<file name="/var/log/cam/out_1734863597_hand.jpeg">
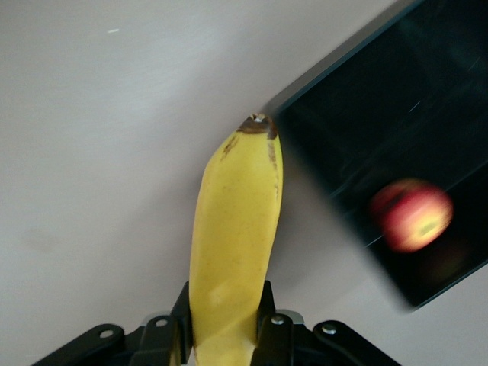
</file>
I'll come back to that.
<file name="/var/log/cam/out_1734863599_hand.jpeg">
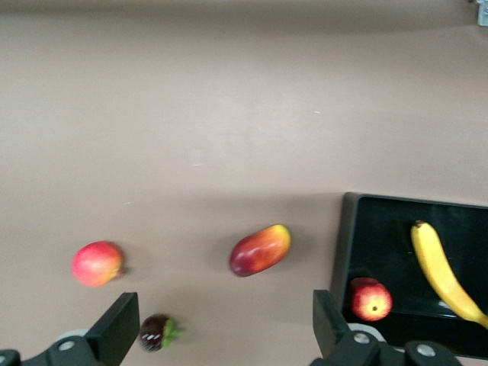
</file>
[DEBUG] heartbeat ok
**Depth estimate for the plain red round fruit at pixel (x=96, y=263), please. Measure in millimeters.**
around 510 mm

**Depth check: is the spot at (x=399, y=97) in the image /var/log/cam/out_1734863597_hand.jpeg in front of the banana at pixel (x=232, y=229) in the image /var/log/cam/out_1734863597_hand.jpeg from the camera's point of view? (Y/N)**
N

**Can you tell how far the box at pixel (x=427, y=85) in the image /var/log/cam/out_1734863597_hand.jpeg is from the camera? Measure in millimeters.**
around 314 mm

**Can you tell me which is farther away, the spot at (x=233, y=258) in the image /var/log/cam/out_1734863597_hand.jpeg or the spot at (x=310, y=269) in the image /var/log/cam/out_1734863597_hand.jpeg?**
the spot at (x=310, y=269) in the image /var/log/cam/out_1734863597_hand.jpeg

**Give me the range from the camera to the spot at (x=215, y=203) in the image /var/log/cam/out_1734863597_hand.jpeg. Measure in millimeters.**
around 126 mm

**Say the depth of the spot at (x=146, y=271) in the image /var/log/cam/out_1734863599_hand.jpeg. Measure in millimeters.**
around 572 mm

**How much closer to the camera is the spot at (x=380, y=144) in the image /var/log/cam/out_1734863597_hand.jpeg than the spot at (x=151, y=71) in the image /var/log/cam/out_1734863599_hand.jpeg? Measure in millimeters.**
196 mm

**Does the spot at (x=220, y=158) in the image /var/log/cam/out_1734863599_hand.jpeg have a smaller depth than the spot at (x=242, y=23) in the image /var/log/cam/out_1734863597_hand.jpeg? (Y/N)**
N

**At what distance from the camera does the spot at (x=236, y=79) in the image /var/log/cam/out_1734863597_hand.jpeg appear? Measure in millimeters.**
around 289 mm

